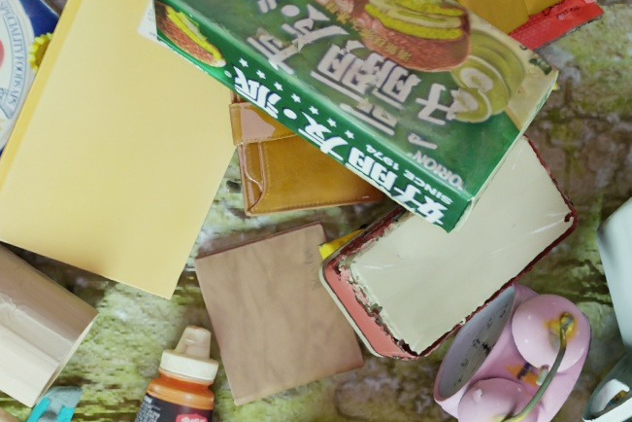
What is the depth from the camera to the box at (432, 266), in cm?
61.1
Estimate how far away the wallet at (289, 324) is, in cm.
65.6
